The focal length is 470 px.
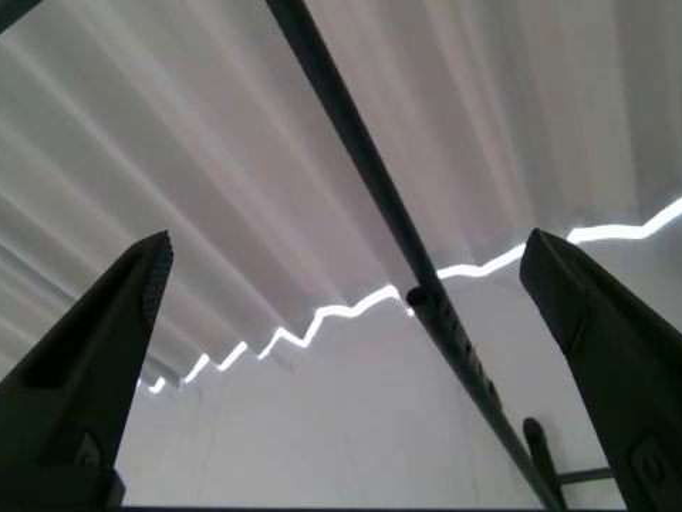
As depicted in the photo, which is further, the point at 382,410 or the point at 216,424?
the point at 216,424

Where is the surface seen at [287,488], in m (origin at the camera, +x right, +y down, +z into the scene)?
(-0.139, 0.607, 1.193)

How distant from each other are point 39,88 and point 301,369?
3.346 ft

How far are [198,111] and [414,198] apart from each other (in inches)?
22.48

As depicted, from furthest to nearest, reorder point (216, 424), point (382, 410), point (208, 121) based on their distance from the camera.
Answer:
1. point (216, 424)
2. point (382, 410)
3. point (208, 121)

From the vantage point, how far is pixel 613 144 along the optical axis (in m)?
1.10

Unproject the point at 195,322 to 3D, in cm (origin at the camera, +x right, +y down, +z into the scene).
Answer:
(-48.4, 21.9, 150.6)

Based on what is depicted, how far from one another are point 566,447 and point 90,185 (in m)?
1.25

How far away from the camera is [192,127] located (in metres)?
1.05

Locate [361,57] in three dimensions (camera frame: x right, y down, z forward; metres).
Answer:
(0.042, -0.409, 0.955)

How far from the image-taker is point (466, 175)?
3.820 feet

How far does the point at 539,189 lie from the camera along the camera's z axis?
1185 millimetres

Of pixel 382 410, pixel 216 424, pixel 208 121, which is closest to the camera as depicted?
pixel 208 121

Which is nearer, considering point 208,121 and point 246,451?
point 208,121

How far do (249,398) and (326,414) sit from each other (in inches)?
11.78

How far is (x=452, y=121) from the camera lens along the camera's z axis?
1.06m

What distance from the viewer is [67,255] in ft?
4.17

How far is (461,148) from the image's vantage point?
3.640ft

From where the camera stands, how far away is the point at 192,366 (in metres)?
1.65

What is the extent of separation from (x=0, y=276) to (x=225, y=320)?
0.68 m

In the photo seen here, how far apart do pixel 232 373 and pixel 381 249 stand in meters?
0.69

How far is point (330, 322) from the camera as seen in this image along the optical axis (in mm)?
1524

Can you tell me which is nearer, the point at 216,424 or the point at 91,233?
the point at 91,233
